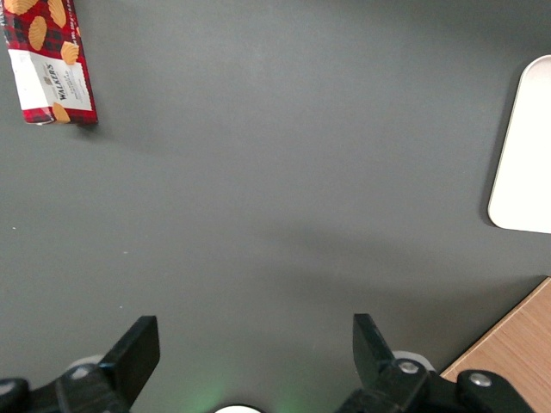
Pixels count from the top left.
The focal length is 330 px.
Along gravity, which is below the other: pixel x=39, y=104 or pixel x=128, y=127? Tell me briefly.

It's pixel x=128, y=127.

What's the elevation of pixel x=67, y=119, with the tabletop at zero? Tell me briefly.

Its height is 7.3 cm.

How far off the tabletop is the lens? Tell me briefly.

It's 55.4 cm up.

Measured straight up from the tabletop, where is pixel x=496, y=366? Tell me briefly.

It's 7.5 cm up.

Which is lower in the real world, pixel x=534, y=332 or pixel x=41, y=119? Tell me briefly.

It's pixel x=534, y=332.

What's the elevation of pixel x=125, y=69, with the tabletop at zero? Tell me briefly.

It's 0.0 cm up.

